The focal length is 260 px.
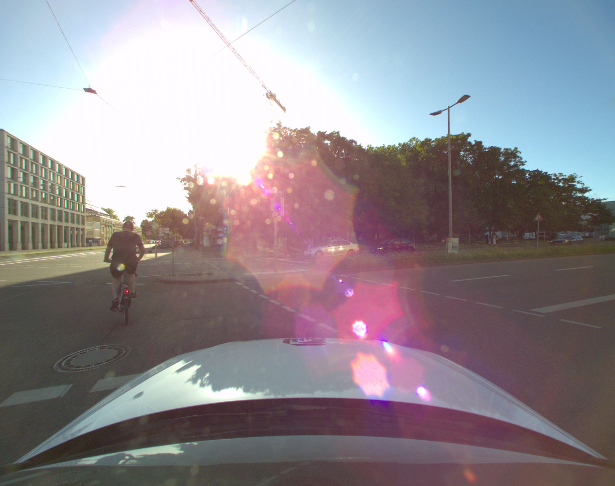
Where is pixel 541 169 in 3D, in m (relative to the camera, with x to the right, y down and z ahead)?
(53.44, -16.65, 61.47)

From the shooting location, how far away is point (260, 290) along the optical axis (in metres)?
7.52

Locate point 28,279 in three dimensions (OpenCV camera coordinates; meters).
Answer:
(-10.85, 1.39, 9.96)

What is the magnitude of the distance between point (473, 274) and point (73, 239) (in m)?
101

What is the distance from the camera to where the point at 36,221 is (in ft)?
190

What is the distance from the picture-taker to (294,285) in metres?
8.16

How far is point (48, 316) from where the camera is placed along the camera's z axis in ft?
16.6

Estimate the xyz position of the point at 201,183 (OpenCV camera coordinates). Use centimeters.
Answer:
(-1465, -802, 3562)

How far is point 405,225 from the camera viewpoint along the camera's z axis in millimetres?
34476

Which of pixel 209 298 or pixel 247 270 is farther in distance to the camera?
pixel 247 270

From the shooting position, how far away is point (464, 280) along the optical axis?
8886 millimetres

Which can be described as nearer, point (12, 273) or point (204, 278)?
point (204, 278)

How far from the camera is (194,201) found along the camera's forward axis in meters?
31.8

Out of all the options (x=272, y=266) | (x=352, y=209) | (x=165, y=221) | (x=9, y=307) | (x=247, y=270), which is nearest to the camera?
(x=9, y=307)

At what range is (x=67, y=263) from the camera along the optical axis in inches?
719

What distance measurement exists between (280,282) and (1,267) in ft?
60.5

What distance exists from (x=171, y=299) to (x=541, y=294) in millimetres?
9358

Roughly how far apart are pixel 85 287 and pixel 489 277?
13.3 metres

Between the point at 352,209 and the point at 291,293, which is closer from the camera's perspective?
the point at 291,293

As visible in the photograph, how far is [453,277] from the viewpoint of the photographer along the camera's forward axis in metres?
9.63

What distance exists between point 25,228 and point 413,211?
253 feet

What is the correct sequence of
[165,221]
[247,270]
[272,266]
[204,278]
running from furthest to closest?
[165,221] > [272,266] > [247,270] > [204,278]

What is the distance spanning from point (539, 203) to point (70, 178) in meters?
120
